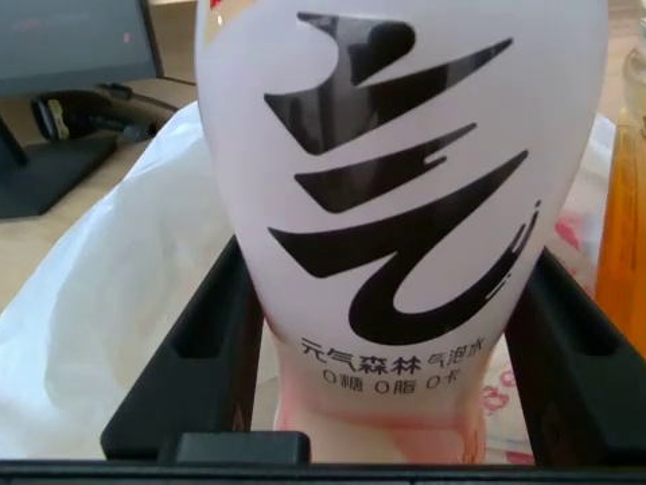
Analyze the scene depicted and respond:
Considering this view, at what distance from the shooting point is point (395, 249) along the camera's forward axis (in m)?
0.067

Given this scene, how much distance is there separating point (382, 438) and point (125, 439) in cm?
5.6

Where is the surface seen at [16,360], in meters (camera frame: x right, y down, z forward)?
(-0.089, 0.034, 0.132)

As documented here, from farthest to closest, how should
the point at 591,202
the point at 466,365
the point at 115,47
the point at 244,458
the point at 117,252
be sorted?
the point at 115,47
the point at 591,202
the point at 117,252
the point at 466,365
the point at 244,458

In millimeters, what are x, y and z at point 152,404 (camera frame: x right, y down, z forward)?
(-27, 26, 71)

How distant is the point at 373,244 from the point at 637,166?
7.7 centimetres

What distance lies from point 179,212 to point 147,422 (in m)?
0.129

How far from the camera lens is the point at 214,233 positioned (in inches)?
8.31

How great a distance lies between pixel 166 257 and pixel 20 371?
7.0 centimetres

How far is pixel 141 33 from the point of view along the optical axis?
42.3 centimetres

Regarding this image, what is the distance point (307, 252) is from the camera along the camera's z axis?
7.2cm

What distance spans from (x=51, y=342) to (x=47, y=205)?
0.396m

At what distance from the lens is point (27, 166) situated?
21.62 inches

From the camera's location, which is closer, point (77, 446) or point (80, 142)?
point (77, 446)

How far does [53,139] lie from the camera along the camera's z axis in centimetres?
62.5

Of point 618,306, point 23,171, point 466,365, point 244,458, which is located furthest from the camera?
point 23,171

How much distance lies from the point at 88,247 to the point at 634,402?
0.150 m

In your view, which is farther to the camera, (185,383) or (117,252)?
(117,252)

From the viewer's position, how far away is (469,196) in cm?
6.1

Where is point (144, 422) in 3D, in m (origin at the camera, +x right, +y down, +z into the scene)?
(-0.027, 0.028, 0.069)

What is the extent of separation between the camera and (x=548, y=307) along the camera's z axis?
3.41 inches

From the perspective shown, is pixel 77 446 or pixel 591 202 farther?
pixel 591 202

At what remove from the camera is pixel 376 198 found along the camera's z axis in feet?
0.204
